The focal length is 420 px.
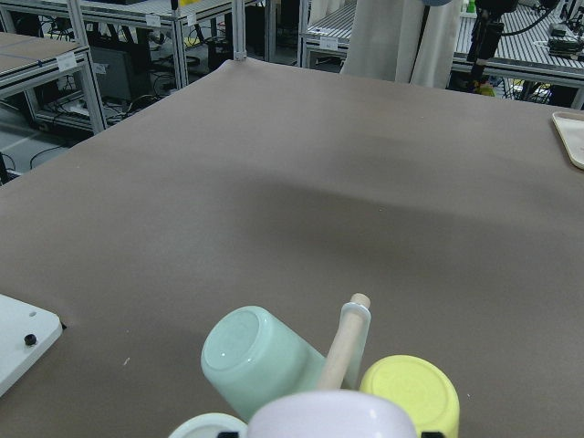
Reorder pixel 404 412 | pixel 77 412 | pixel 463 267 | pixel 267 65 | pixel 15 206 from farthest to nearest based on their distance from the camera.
pixel 267 65 > pixel 15 206 > pixel 463 267 > pixel 77 412 > pixel 404 412

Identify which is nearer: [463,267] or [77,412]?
[77,412]

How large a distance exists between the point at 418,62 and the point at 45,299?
1565mm

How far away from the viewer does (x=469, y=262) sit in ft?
1.956

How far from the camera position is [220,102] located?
1.059 m

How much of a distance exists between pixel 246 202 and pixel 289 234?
0.363 feet

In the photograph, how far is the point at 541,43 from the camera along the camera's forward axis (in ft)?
6.220

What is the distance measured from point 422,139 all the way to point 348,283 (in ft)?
1.650

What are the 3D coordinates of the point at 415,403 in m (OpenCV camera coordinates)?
(0.071, 0.107, 0.243)

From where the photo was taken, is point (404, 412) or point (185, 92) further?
point (185, 92)

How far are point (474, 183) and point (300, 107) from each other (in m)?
0.472

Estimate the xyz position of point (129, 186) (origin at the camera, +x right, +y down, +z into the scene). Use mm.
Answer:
(-281, -53, 723)

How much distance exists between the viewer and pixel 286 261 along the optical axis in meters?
0.583

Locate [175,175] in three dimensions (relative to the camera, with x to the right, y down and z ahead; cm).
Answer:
(-21.2, -7.6, 76.1)

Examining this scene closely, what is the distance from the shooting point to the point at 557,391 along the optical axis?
1.423 feet

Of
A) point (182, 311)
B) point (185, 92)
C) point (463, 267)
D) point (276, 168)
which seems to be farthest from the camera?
point (185, 92)

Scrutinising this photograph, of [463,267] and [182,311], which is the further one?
[463,267]

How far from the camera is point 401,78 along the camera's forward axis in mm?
1723

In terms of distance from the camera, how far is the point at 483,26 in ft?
2.605

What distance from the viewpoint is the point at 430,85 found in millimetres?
1678

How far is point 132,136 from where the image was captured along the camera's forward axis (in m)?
0.883

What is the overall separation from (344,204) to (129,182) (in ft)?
1.228

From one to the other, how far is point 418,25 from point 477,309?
138.7 centimetres
